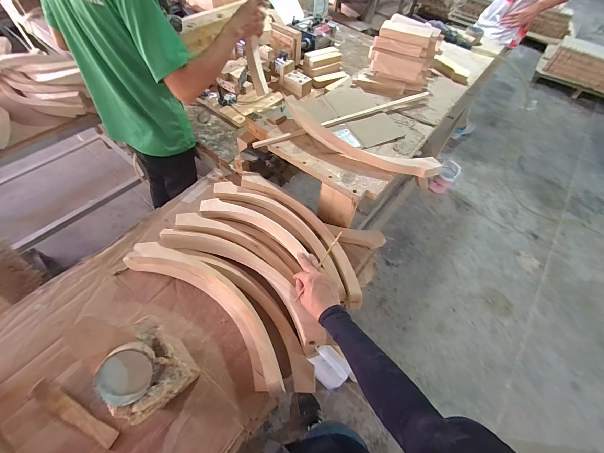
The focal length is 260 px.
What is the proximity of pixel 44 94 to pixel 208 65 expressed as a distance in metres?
0.994

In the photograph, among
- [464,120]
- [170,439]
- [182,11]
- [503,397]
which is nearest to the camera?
[170,439]

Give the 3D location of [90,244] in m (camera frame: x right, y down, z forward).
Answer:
(-1.356, 0.113, 1.694)

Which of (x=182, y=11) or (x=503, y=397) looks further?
(x=182, y=11)

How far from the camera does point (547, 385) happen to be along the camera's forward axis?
51.51 inches

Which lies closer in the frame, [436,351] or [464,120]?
[436,351]

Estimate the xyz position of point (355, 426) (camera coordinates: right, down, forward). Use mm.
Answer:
(236, 884, 1170)

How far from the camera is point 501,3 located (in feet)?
4.452

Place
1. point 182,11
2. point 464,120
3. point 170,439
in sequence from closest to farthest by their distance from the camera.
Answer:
point 170,439
point 182,11
point 464,120

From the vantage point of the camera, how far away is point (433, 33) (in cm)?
85.9

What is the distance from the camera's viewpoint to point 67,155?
69.92 inches

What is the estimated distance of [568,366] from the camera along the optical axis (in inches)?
53.57

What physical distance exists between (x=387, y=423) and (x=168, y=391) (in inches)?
14.66

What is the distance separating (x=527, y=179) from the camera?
1.815 metres

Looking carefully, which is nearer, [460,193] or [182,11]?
[182,11]

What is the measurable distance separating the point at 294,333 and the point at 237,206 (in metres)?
0.385

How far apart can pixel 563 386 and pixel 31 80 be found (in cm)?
285.6

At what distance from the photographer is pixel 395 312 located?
1459mm

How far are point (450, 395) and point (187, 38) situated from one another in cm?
213.5

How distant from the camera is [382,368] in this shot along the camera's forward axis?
0.417 metres

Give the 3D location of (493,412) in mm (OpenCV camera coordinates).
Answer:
(899, 873, 1244)

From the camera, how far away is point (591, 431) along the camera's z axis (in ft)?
3.971

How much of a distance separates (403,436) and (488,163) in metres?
2.102
